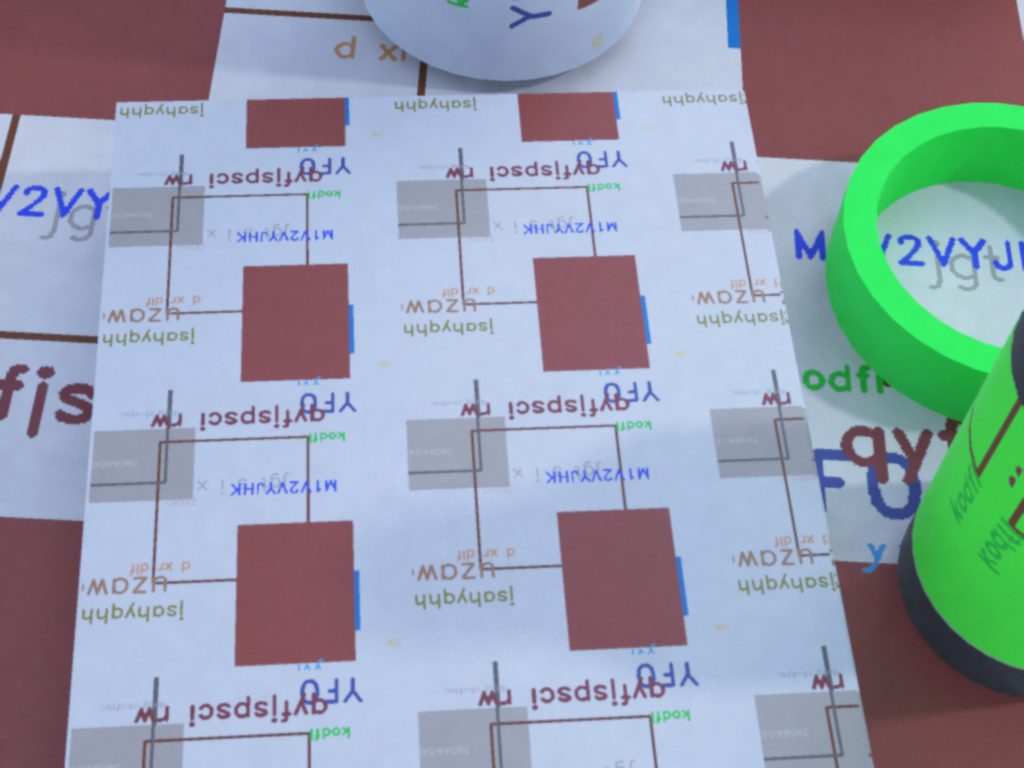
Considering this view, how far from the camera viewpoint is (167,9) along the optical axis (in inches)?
19.85

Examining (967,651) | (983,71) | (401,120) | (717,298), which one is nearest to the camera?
(967,651)

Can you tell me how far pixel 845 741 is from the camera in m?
0.353

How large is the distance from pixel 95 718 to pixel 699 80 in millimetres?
264

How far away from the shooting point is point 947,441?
0.433m

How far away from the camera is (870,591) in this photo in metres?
0.409

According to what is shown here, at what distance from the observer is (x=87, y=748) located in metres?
0.345

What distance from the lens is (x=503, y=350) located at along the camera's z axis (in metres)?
0.403

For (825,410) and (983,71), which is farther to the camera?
(983,71)

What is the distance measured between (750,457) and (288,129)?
5.96 inches

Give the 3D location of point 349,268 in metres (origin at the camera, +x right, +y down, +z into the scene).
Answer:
(-0.041, -0.029, 0.414)

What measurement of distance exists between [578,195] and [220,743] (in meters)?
0.169

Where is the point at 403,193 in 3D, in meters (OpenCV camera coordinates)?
(-0.028, -0.049, 0.428)

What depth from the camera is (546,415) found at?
394 mm

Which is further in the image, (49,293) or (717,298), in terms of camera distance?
(49,293)

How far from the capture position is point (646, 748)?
350 mm

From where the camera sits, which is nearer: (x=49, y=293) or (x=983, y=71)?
(x=49, y=293)

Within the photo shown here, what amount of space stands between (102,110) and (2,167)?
0.034 m

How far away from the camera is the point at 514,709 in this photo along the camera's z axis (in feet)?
1.161

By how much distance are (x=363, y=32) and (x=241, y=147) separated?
3.39 inches

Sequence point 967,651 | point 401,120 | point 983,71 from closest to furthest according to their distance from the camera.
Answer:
1. point 967,651
2. point 401,120
3. point 983,71

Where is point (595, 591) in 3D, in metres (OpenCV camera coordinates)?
(0.019, 0.046, 0.369)
